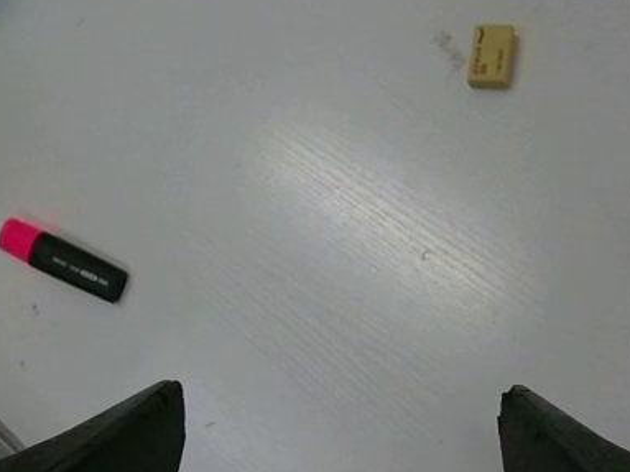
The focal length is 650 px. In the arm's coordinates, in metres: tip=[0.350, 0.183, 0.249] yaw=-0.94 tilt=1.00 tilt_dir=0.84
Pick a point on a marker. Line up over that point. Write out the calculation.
Marker: at (45, 252)
Where the gripper would land: (479, 384)
Offset right in the image ≈ -0.296 m
Offset up in the image ≈ 0.088 m
Image right, in the arm's axes = (cos(yaw), sin(yaw)) = (cos(-0.94), sin(-0.94)) = (0.590, -0.808)
Image up, in the arm's axes = (-sin(yaw), cos(yaw)) = (0.808, 0.590)
Move = offset right × image right + offset up × image up = -0.296 × (0.590, -0.808) + 0.088 × (0.808, 0.590) = (-0.104, 0.291) m
Goal = tip + move = (0.350, 0.183) + (-0.104, 0.291) = (0.246, 0.474) m
Distance to move = √((-0.104)² + 0.291²) = 0.309 m
Lined up before the move (within 0.02 m)? 0.309 ≥ 0.02, so no
